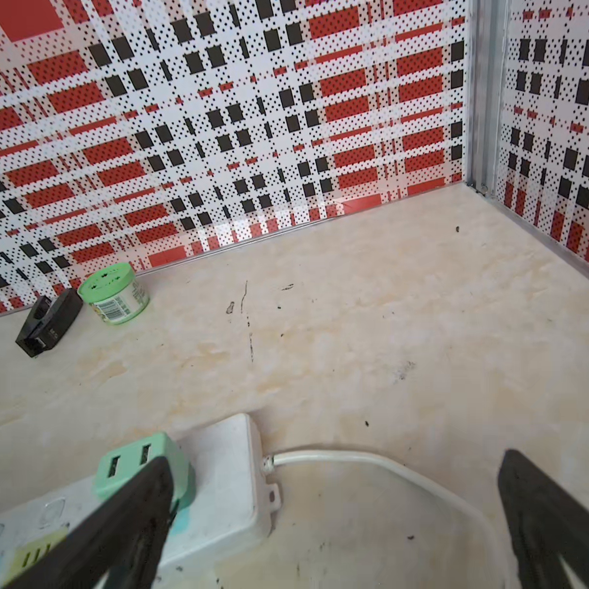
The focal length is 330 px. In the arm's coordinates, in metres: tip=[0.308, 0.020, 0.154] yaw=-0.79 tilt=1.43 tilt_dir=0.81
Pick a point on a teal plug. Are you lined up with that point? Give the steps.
Teal plug: pixel (124, 461)
Going straight down, the gripper lands: below the picture
Error right in the picture ≈ -0.137 m
Error up in the picture ≈ 0.055 m
Picture right, in the arm's axes = (cos(yaw), sin(yaw)) = (cos(-0.79), sin(-0.79)) = (0.704, -0.710)
Picture up, in the arm's axes = (-sin(yaw), cos(yaw)) = (0.710, 0.704)
Move = error right × picture right + error up × picture up = -0.137 × (0.704, -0.710) + 0.055 × (0.710, 0.704) = (-0.057, 0.136) m
New position = tip + move = (0.308, 0.020) + (-0.057, 0.136) = (0.251, 0.156) m
Length of the move = √((-0.057)² + 0.136²) = 0.147 m
Lined up (within 0.02 m)? 0.147 ≥ 0.02, so no
